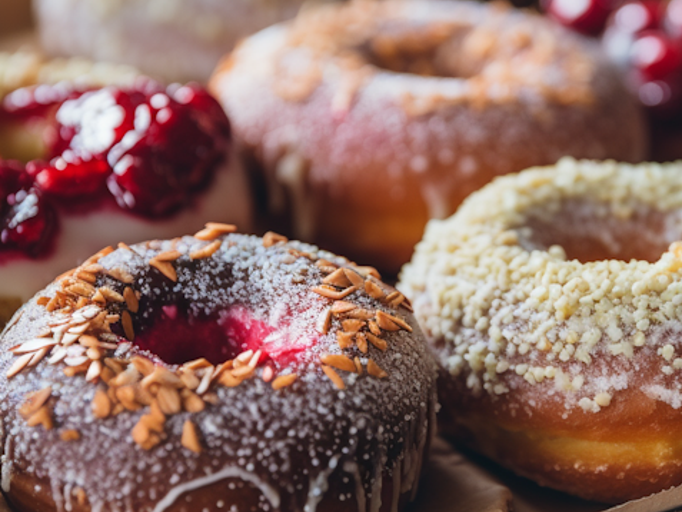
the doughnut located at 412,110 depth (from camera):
31.6 centimetres.
